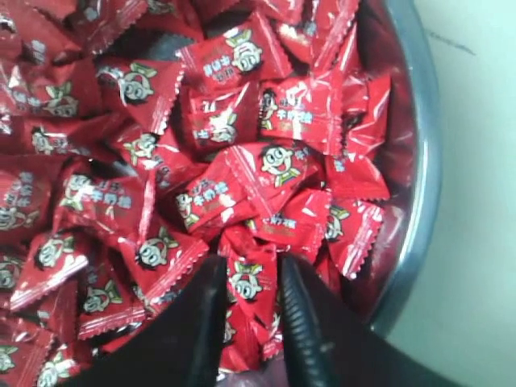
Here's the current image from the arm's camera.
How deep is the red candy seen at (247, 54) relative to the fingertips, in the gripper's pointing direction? Approx. 5.5 centimetres.
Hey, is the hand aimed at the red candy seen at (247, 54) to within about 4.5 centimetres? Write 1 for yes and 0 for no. 0
